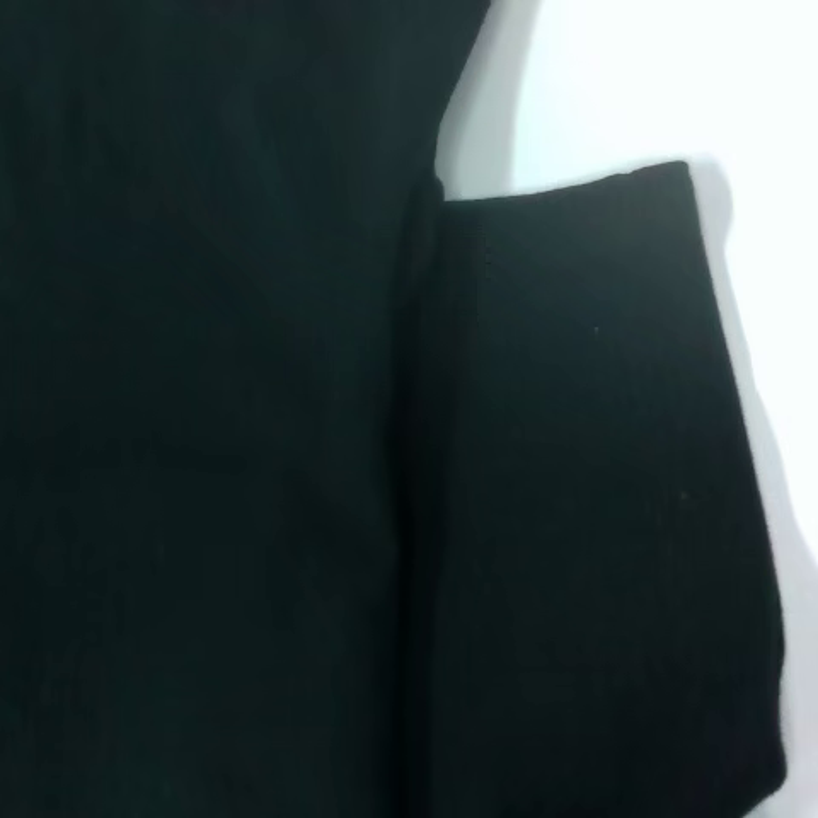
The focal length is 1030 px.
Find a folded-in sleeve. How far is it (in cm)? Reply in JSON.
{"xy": [580, 513], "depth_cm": 21.1}
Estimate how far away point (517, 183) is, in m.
0.238
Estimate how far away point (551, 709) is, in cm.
20.4
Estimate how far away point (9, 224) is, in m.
0.297
